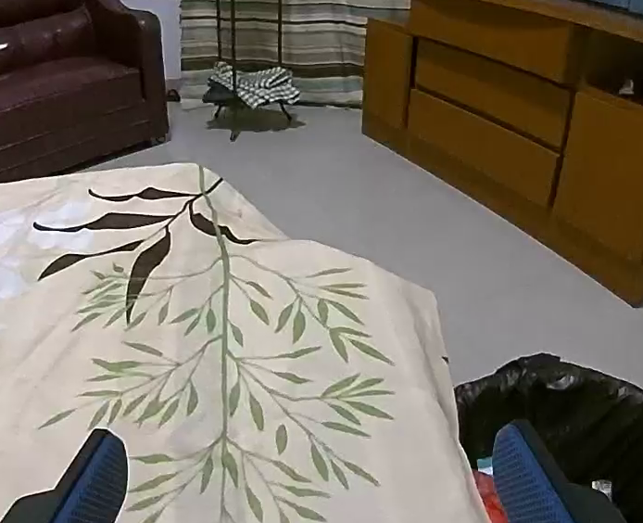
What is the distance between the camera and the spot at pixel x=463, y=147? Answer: 1.770 metres or so.
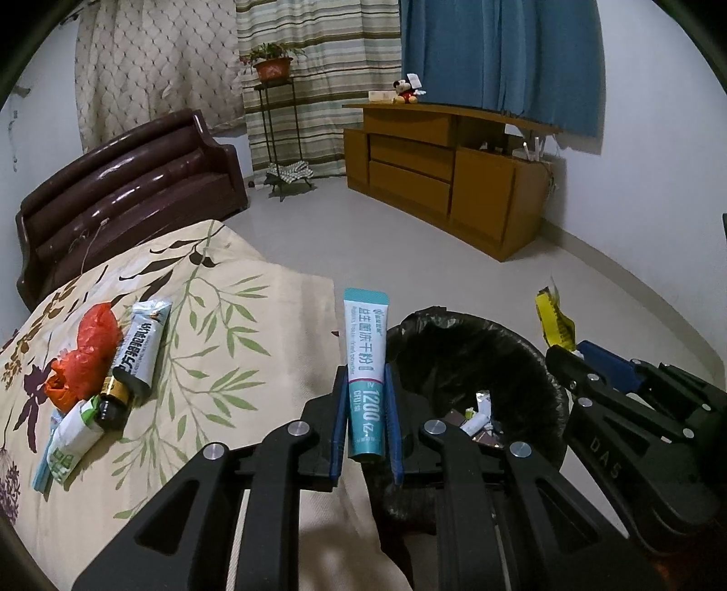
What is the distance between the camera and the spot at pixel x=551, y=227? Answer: 1.357 metres or so.
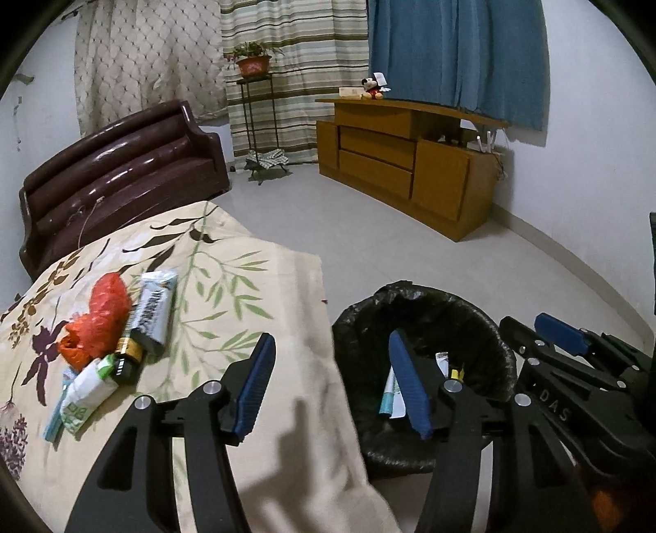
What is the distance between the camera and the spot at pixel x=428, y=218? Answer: 1.339 metres or so.
